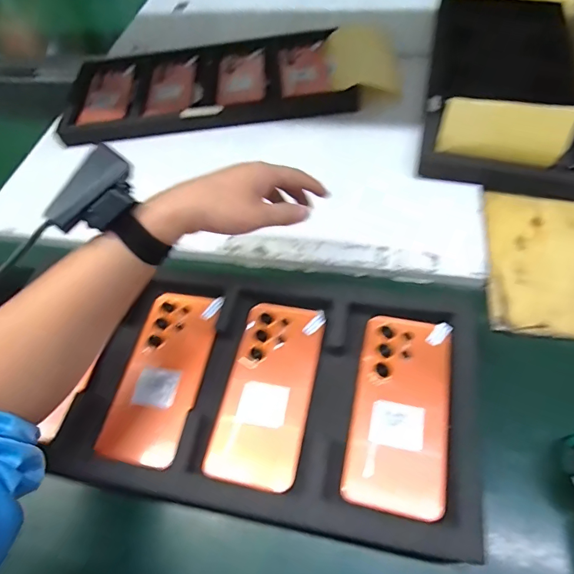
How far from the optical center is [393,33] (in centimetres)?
73.0

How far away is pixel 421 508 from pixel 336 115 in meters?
0.547

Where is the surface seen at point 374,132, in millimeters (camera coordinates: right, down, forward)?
(130, -231, 607)

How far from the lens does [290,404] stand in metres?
0.375

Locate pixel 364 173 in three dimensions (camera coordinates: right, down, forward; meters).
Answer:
(0.108, -0.160, 0.570)

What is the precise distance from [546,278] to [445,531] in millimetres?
310

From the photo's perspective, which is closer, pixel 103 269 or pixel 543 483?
pixel 103 269

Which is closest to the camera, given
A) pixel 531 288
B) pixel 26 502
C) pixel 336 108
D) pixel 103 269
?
pixel 103 269

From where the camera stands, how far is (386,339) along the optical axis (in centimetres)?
39.9

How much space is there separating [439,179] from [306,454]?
397mm

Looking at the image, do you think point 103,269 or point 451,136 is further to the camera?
point 451,136

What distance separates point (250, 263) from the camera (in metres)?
0.512

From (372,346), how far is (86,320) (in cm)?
25.5

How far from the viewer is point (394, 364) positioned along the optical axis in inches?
15.16

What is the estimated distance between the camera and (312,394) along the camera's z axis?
1.247 ft

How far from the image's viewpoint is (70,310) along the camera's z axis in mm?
305

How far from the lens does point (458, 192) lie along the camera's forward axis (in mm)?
531

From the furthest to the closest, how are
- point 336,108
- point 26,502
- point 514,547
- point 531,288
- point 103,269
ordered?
point 336,108
point 531,288
point 26,502
point 514,547
point 103,269

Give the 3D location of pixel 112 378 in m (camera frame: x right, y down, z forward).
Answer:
(-0.176, 0.093, 0.411)

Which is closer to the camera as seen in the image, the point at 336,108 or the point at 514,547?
the point at 514,547

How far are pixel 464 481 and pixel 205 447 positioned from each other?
0.218 metres

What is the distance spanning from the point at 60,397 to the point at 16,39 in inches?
53.39

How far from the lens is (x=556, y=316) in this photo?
0.440m
